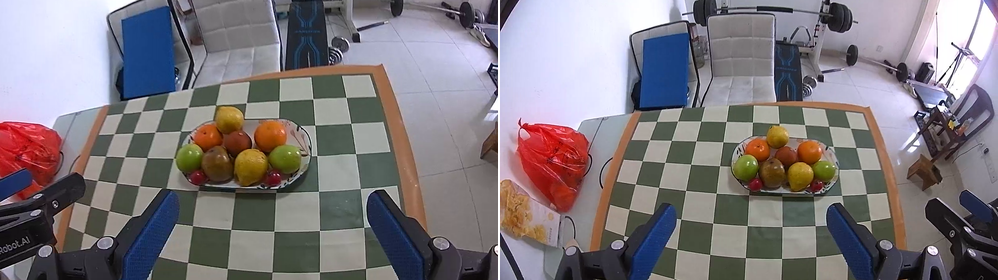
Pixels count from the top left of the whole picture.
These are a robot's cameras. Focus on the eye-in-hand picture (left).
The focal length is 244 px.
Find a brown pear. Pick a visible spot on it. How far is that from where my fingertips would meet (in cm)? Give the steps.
Where the fingertips would meet: at (273, 191), depth ≈ 12.9 cm
Brown pear: at (217, 164), depth ≈ 42.8 cm
Forward = object depth − fingertip depth = 42.8 − 12.9 = 29.9 cm
Right of the fingertips ≈ -10.0 cm
Down from the fingertips ≈ 3.7 cm
Distance = √(forward² + right² + down²) = √(29.9² + (-10.0)² + 3.7²) = 31.7 cm
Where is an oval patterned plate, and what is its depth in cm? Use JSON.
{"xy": [305, 142], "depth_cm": 47.5}
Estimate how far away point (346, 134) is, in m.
0.499
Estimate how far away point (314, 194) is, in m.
0.434
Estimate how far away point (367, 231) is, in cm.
37.5
